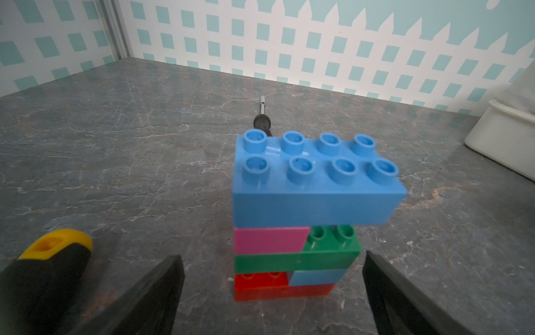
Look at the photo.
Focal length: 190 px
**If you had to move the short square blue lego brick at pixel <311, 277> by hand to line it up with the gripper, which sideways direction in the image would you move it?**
Left

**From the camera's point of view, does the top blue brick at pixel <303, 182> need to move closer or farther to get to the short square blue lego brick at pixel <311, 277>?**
Farther

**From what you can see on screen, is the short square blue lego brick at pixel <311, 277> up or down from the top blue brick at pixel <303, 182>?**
Down

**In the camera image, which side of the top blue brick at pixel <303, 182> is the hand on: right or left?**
Left

